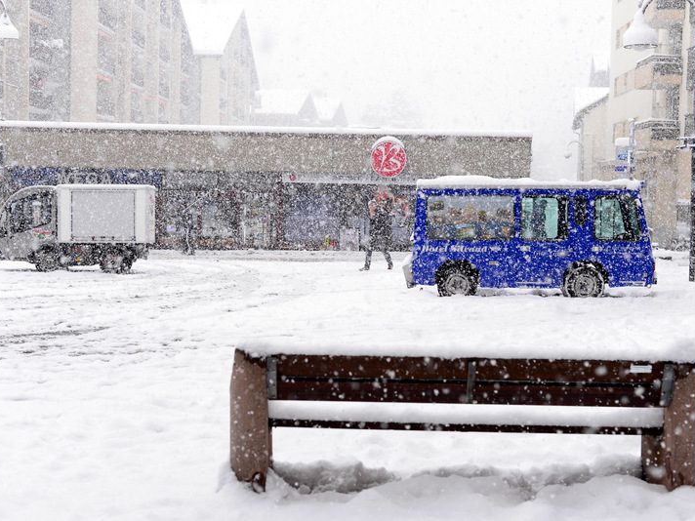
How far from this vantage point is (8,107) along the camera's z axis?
43269 mm

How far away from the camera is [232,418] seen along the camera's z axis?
433 centimetres

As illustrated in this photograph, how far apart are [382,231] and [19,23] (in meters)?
31.6

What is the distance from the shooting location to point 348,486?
4.37 m

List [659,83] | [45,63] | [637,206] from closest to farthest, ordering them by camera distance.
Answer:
[637,206] < [659,83] < [45,63]

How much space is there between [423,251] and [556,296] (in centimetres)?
274

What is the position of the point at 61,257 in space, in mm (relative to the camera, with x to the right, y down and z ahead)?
(-7769, -93, 22059)

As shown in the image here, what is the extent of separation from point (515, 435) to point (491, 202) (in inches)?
390

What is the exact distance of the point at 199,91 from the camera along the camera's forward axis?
6110 centimetres

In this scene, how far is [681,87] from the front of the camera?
3957 centimetres

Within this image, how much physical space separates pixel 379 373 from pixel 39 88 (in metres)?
46.7

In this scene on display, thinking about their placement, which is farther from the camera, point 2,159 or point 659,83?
point 659,83

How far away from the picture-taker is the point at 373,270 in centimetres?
2230

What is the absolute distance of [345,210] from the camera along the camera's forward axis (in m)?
32.5

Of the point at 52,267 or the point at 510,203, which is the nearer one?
the point at 510,203

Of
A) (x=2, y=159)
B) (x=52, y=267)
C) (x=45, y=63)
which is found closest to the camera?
(x=52, y=267)

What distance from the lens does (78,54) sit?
46.5 m

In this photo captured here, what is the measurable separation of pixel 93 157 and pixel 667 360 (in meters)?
30.8

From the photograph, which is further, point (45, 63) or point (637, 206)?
point (45, 63)

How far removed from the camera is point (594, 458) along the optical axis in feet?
15.7

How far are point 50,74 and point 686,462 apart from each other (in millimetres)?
47923

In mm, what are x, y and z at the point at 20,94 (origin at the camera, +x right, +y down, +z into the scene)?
(-17735, -9013, 43895)

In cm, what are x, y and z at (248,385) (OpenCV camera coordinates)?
(-52, 66, 424)
